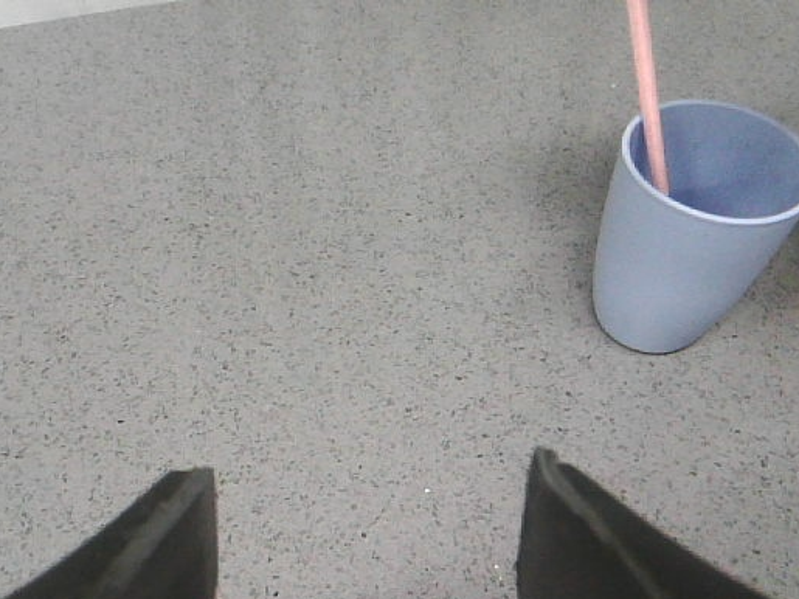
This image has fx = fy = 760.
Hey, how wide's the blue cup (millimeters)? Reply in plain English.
The blue cup is approximately 75 mm in width.
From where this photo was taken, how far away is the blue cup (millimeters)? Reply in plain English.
The estimated depth of the blue cup from the camera is 318 mm.
